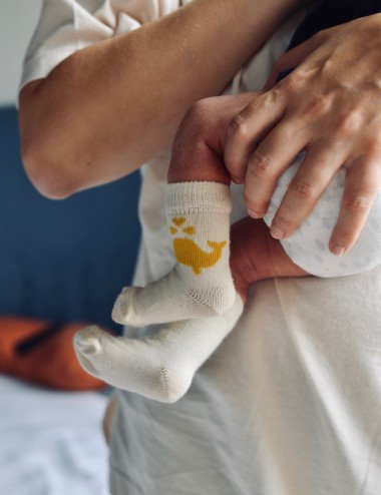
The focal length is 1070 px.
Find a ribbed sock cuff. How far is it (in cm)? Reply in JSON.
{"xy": [198, 197], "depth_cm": 70.8}
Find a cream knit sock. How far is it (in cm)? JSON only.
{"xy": [154, 355], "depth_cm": 77.4}
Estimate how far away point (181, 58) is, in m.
0.78
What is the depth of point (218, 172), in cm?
72.0
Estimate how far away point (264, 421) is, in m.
0.77
